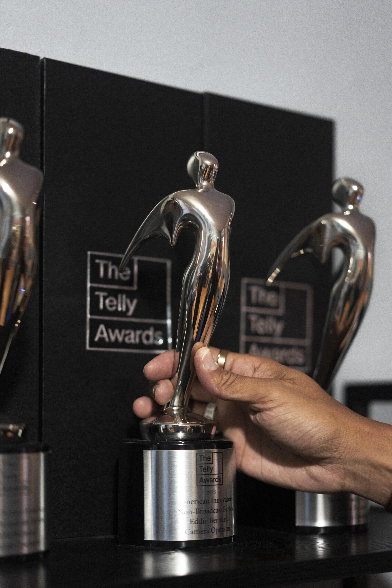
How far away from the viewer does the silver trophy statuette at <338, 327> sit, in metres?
0.919 metres.

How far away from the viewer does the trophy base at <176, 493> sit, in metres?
0.745 metres.

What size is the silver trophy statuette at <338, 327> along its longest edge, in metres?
0.306 metres.

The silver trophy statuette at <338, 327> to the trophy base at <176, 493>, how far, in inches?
9.8 inches.

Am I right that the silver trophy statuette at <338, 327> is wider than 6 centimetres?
Yes.

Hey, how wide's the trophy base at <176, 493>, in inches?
3.3 inches.

